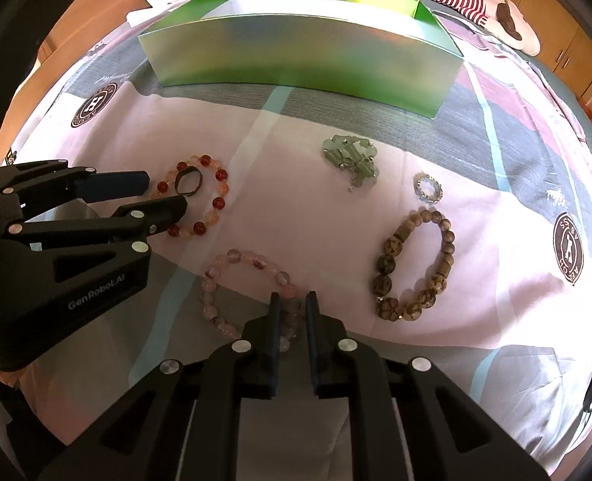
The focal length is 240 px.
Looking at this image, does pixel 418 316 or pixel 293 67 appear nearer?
pixel 418 316

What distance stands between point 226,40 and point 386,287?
0.213 metres

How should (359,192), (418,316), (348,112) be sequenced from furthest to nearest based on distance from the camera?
(348,112), (359,192), (418,316)

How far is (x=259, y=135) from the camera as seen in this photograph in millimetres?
162

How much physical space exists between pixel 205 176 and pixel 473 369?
0.222m

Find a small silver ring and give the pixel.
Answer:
(427, 188)

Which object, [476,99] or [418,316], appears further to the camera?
[476,99]

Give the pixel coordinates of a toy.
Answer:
(509, 20)

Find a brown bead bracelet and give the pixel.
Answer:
[415,266]

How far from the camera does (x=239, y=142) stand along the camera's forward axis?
16.0 centimetres

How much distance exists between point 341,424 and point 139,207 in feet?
0.519

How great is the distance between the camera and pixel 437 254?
13.3 cm

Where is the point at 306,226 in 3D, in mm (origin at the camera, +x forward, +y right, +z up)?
(140, 6, 8)

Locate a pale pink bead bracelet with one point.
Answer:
[240,258]

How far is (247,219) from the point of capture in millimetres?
141

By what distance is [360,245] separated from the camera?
0.136 metres

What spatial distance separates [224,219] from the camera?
0.464ft

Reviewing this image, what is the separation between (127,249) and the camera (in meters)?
0.071

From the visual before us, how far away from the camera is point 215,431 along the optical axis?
40 millimetres

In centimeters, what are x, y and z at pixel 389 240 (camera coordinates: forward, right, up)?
(13.3, 5.4, 0.0)

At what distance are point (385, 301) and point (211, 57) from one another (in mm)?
229
